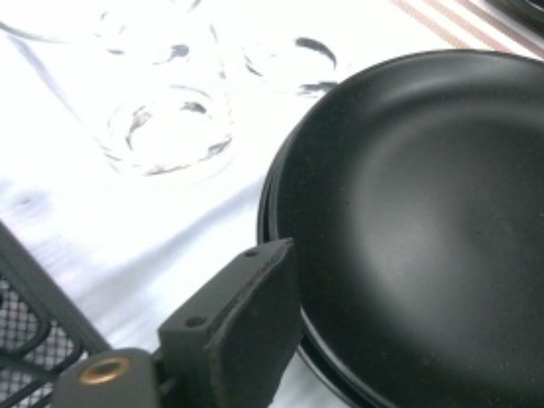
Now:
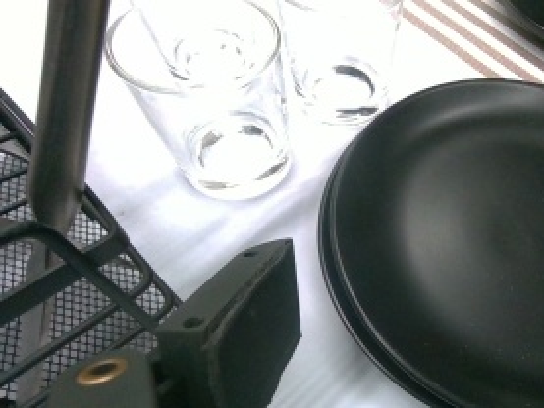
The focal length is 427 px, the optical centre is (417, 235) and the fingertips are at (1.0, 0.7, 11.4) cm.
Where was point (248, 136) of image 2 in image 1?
[187, 112]
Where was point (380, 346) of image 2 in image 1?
[326, 360]
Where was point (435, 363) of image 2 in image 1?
[390, 377]
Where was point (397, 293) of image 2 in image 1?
[350, 292]
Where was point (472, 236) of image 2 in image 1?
[442, 224]
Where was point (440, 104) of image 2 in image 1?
[407, 76]
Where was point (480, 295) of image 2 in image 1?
[450, 293]
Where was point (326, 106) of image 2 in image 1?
[282, 82]
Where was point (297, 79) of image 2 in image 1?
[248, 54]
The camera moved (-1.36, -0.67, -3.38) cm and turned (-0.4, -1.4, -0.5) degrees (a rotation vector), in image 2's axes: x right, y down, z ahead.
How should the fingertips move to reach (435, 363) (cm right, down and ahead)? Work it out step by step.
In image 1: (390, 377)
Lens distortion: small
Without the rotation = (390, 377) rotated by (0.4, 1.4, 0.5) degrees = (399, 373)
Shift in x = 399 - 435 = -36 px
Pixels from centre = 399 - 417 = -18 px
Depth = (focal length * move right - pixels from centre * move ahead) / shift = (427 * (-1.36) - (-18) * (-3.38)) / (-36) = (-580.72 - 60.84) / (-36) = -641.56 / (-36) = 17.8 cm
Right of the camera = (x - centre x) * depth / focal length = (435 - 417) * 17.8 / 427 = 0.8 cm
Down from the camera = (y - centre y) * depth / focal length = (363 - 235) * 17.8 / 427 = 5.3 cm
Offset = (right, down, depth) - fingertips = (0.8, 5.3, 17.8) - (1.0, 0.7, 11.4) = (-0.2, 4.6, 6.4) cm
Is that point where the fingertips would close? no
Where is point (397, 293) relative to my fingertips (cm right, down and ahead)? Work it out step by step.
In image 1: (350, 292)
Lens distortion: small
Without the rotation = (350, 292) rotated by (0.4, 1.4, 0.5) degrees = (360, 288)
Shift in x = 360 - 397 = -37 px
Pixels from centre = 360 - 417 = -57 px
Depth = (focal length * move right - pixels from centre * move ahead) / shift = (427 * (-1.36) - (-57) * (-3.38)) / (-37) = (-580.72 - 192.66) / (-37) = -773.38 / (-37) = 20.9 cm
Right of the camera = (x - centre x) * depth / focal length = (397 - 417) * 20.9 / 427 = -1.0 cm
Down from the camera = (y - centre y) * depth / focal length = (293 - 235) * 20.9 / 427 = 2.8 cm
Offset = (right, down, depth) - fingertips = (-1.0, 2.8, 20.9) - (1.0, 0.7, 11.4) = (-2.0, 2.1, 9.5) cm
Is that point where the fingertips would close? no
